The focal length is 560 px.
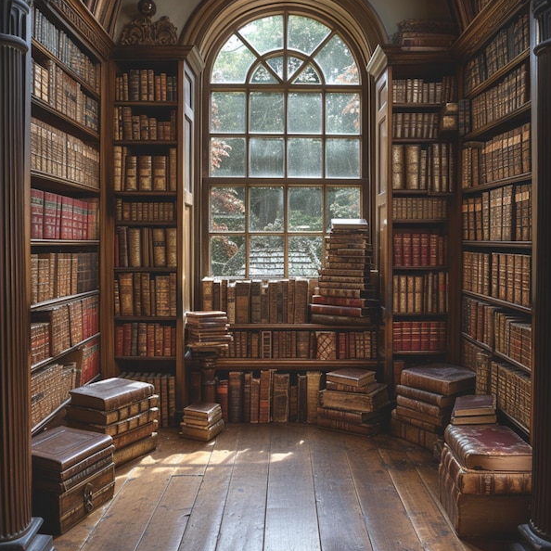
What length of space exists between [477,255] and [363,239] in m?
0.90

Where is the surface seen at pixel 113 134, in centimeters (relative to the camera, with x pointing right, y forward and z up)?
(-121, 422, 106)

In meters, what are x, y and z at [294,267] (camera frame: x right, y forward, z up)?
(0.16, 4.81, 0.07)

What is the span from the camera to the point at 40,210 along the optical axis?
327 cm

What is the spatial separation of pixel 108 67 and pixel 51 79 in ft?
3.25

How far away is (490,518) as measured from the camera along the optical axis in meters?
2.65

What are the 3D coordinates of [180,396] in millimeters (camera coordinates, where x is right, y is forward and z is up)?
(-727, 4322, -926)

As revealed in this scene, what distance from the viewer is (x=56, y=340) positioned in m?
3.38

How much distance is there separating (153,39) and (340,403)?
3.06 metres

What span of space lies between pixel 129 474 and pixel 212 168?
2557mm

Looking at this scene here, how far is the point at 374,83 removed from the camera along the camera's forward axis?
15.5 feet

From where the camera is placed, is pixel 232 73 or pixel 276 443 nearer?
pixel 276 443

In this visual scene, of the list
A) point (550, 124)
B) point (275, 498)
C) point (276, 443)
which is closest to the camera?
point (550, 124)

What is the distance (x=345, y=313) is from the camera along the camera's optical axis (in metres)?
4.35

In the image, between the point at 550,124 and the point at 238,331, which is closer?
the point at 550,124

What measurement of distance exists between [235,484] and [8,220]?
1908 mm

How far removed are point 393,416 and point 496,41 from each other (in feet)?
8.57

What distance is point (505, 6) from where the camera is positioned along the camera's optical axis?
3242 mm

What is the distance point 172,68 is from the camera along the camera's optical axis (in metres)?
4.37

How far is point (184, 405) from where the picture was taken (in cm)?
434

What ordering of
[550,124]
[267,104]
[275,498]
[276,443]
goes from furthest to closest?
[267,104] > [276,443] > [275,498] > [550,124]

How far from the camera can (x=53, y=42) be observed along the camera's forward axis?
3323 mm
